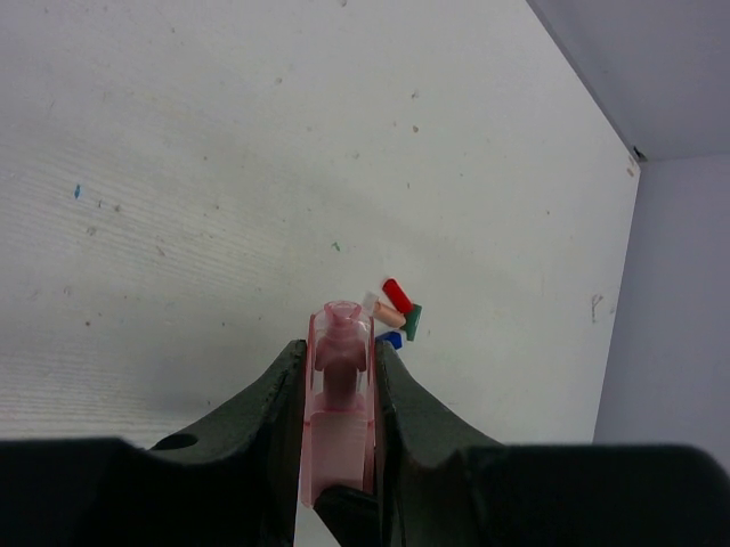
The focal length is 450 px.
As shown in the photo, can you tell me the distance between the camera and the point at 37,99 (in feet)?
0.647

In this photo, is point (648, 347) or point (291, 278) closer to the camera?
point (291, 278)

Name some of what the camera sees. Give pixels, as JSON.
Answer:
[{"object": "clear pink cap", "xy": [340, 336]}]

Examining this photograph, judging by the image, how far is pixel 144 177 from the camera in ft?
0.754

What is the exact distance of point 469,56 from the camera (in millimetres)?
408

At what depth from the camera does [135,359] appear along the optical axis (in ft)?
0.766

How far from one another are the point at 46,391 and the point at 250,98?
0.190 meters

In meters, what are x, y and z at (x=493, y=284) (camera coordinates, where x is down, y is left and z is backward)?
(0.008, -0.126, -0.463)

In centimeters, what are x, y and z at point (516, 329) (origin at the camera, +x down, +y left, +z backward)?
(6.0, -16.3, -50.2)

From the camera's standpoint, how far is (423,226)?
0.382 meters

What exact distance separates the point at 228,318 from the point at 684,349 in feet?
2.327

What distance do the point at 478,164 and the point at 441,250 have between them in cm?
9.8

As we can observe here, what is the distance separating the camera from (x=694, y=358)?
66.9 centimetres

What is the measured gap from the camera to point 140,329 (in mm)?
234

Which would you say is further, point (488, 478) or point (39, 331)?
point (39, 331)

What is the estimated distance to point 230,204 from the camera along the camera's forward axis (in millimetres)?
263

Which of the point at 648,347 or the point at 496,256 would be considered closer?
the point at 496,256

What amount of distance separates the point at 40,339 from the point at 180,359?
0.067 metres
